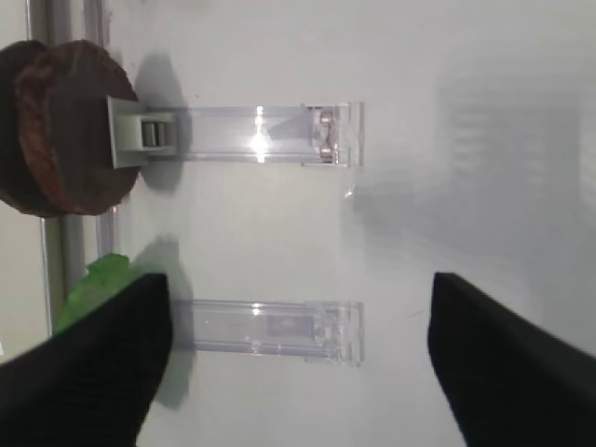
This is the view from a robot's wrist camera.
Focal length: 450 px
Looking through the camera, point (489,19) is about 0.25m away.
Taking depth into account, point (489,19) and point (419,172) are 0.09m apart.
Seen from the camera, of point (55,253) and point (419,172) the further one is point (55,253).
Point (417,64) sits 0.26m from the camera.
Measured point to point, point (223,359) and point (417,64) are 0.22m apart.
